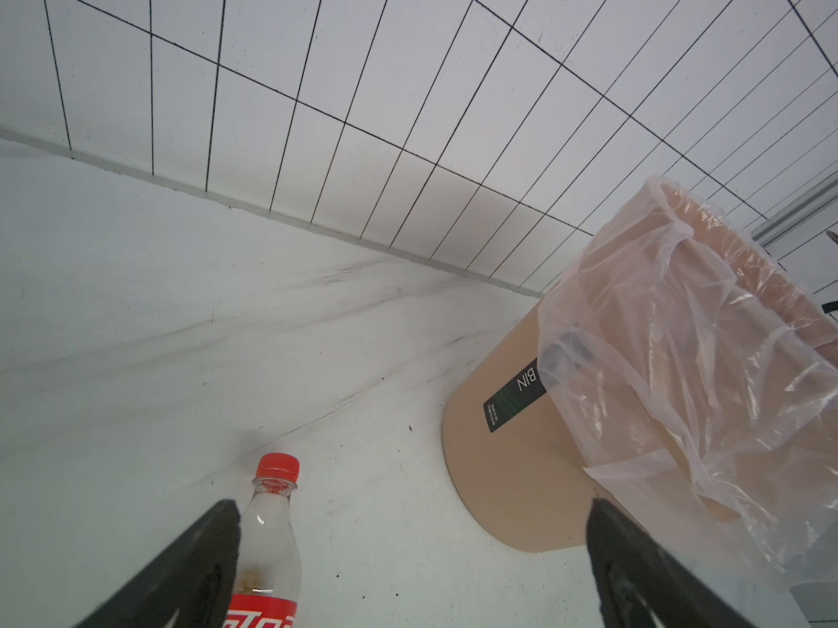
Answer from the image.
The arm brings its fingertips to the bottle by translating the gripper 0.079 m left, 0.140 m down and 0.065 m forward.
